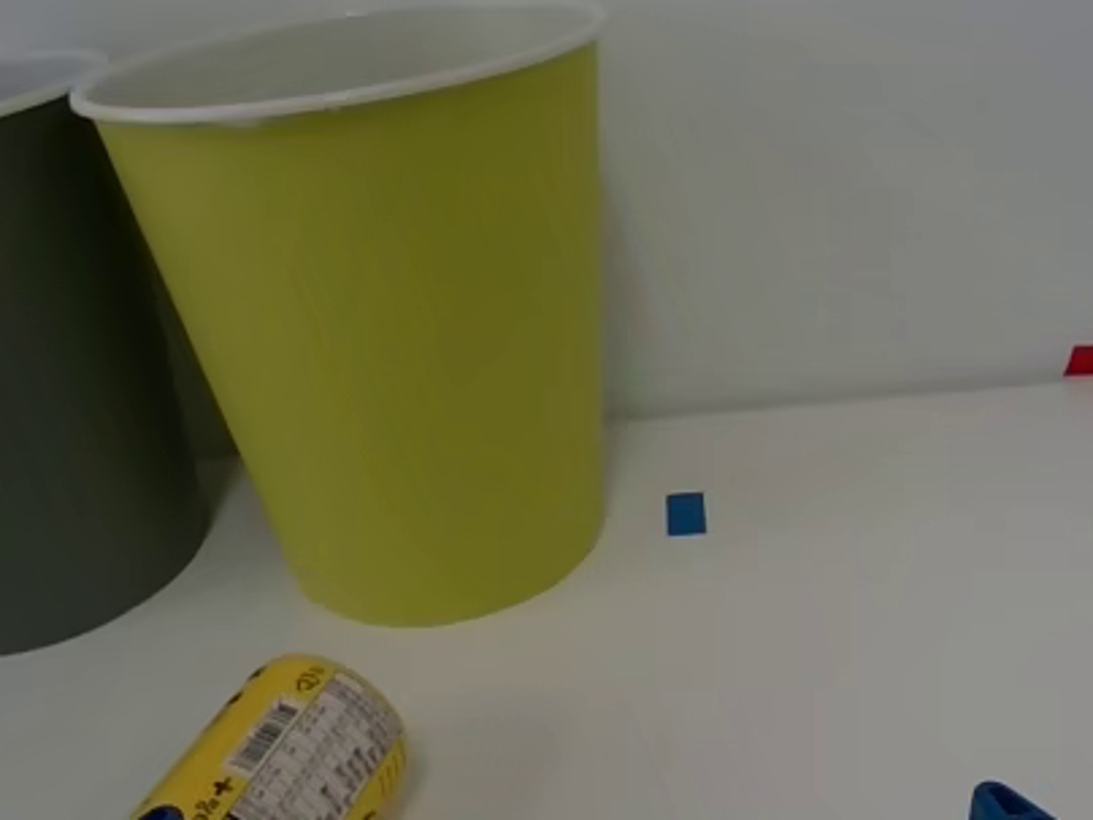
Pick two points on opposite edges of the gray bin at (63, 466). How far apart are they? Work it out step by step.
Real size ≈ 27.0 cm
Edges: (71, 55), (71, 634)
Size in the image = 634 − 55 = 579 px
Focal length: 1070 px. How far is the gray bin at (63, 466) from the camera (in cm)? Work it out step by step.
Depth = focal length × real size / size in the image = 1070 × 27.0 / 579 = 49.9 cm
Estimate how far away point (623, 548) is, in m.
0.510
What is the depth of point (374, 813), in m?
0.357
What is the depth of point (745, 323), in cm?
59.0
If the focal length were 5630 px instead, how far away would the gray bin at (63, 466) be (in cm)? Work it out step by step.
Depth = focal length × real size / size in the image = 5630 × 27.0 / 579 = 262.5 cm
